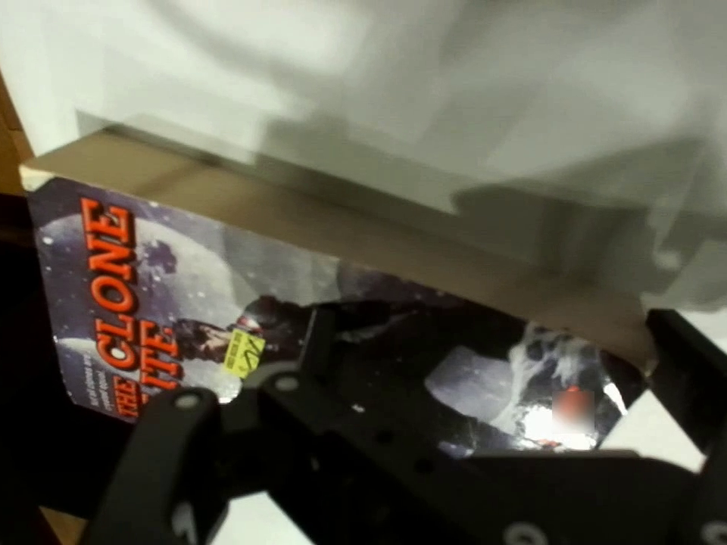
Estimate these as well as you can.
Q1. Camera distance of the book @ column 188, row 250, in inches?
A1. 6.2 in

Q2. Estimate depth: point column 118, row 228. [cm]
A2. 15.7 cm

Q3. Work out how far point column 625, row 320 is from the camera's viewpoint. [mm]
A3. 154 mm

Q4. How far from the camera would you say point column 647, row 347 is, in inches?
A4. 5.8 in

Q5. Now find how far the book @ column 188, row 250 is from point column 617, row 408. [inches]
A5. 5.0 in

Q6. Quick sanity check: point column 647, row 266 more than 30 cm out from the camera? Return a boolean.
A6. False

